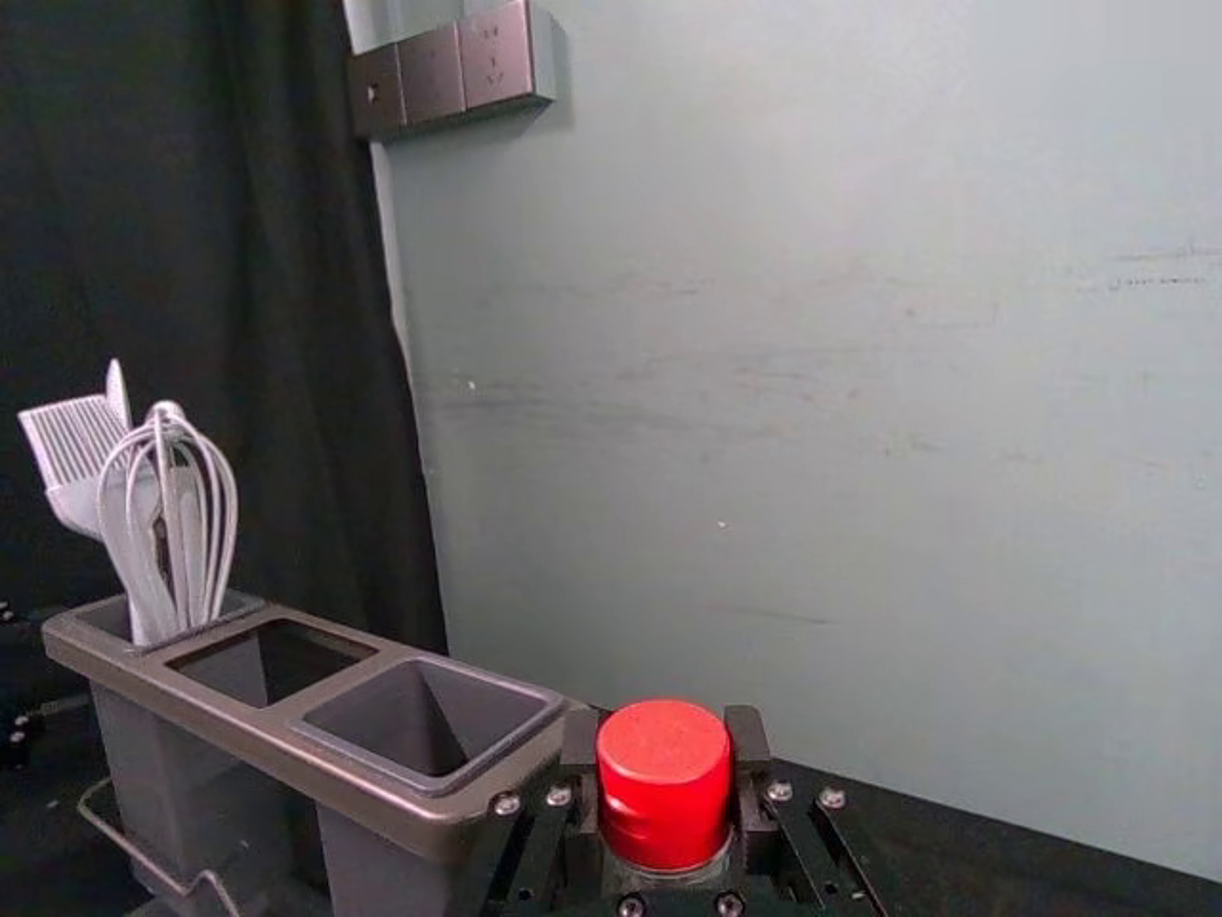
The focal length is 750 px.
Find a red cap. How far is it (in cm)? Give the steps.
Pixel: (655, 801)
Endpoints: (663, 700), (663, 868)
Size in pixels = 868 - 700 = 168 px
True size ≈ 2.8 cm
Distance from the camera = focal length * true size / size in pixels = 750 * 2.8 / 168 = 12.5 cm
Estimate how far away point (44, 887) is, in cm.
37.7
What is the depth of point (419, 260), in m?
0.913
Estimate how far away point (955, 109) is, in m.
0.588
